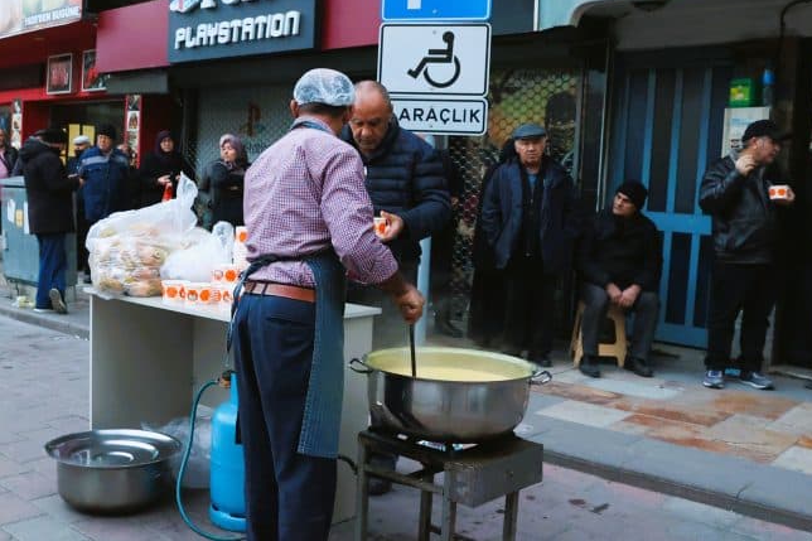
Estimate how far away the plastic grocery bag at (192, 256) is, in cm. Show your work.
Edges: (165, 280), (228, 224)
Actual size ~ 43.8 cm
Apparent size = sqrt((228 - 165)**2 + (280 - 224)**2) = 84 px
Focal length ~ 890 px
Distance from the camera = focal length * actual size / apparent size = 890 * 43.8 / 84 = 464.1 cm
